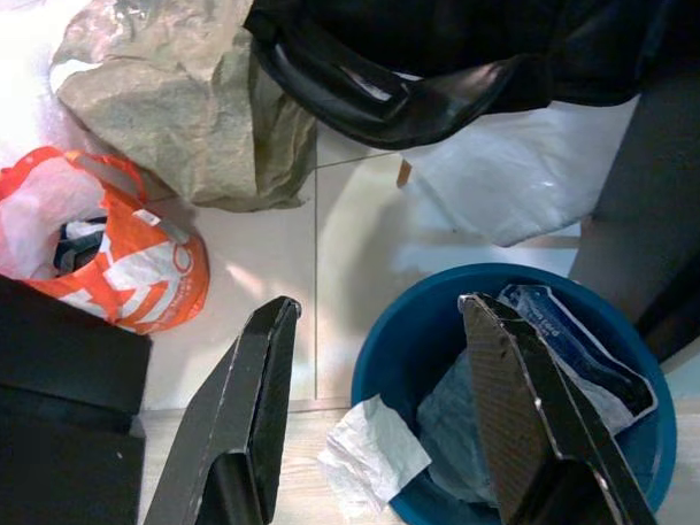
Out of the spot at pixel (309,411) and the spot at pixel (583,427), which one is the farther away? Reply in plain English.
The farther one is the spot at pixel (309,411).
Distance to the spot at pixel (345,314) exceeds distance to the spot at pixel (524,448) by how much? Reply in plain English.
Around 31.4 inches deeper.
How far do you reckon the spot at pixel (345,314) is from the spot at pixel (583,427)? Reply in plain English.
Just about 31.7 inches.
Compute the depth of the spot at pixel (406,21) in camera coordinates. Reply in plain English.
It's 17.3 inches away.
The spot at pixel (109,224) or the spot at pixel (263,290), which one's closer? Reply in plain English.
The spot at pixel (109,224), by the look of it.
